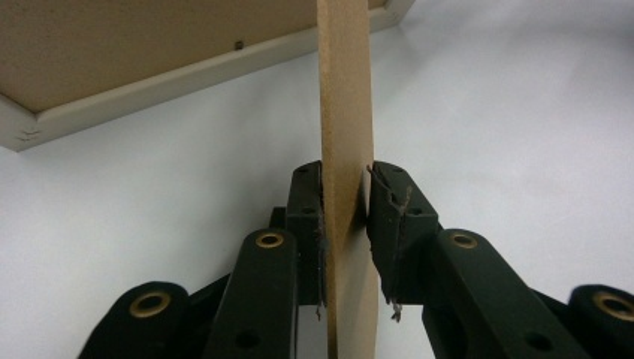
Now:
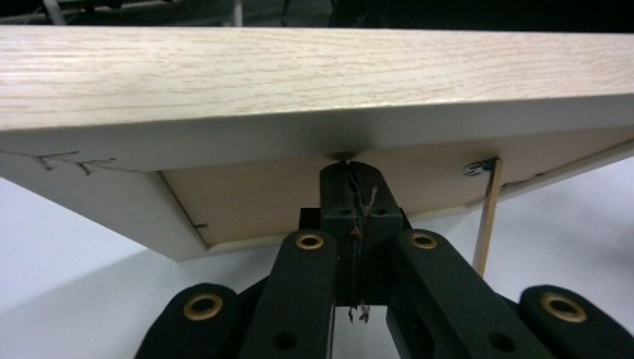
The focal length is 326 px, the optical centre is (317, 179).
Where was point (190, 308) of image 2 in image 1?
on the gripper
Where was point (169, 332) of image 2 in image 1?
on the gripper
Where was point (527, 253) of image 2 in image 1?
[468, 54]
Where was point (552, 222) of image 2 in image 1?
[496, 17]
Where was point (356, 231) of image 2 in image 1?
on the gripper
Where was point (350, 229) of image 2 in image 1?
on the gripper
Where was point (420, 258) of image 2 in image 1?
on the gripper
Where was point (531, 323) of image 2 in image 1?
on the gripper
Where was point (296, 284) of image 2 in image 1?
on the gripper
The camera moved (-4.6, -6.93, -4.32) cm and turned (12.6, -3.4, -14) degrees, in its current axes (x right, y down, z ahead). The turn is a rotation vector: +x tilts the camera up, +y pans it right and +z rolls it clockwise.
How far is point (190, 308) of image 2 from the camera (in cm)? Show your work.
Match in image 1: it moves with the camera, so can't triangulate
Depth by eye ≈ 5.9 cm
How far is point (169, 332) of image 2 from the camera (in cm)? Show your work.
Match in image 1: it moves with the camera, so can't triangulate
Depth by eye ≈ 5.3 cm
